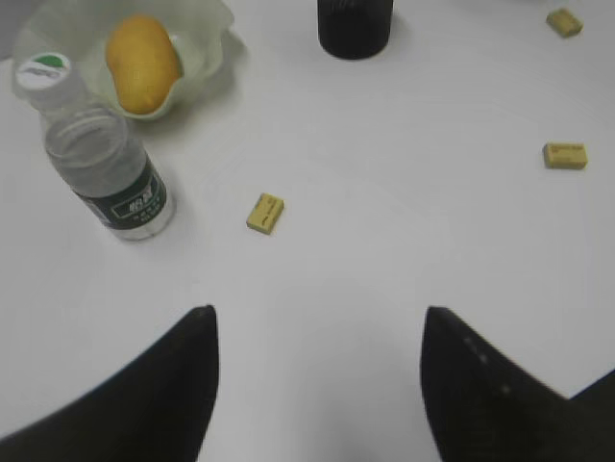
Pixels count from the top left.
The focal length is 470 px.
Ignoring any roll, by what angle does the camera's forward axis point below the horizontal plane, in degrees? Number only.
62
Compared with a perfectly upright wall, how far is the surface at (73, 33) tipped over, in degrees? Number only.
27
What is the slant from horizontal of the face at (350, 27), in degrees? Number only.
90
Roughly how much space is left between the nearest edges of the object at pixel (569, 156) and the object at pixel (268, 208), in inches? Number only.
9.2
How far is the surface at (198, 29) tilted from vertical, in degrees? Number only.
37
